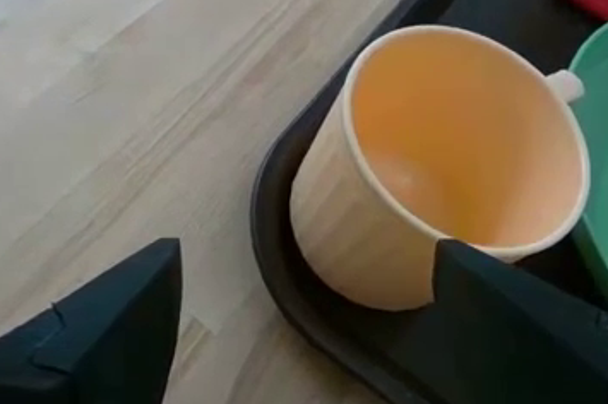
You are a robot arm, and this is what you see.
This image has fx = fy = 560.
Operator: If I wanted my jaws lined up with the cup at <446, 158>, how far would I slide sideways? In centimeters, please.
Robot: right 6.5 cm
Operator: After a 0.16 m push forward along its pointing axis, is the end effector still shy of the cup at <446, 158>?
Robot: no
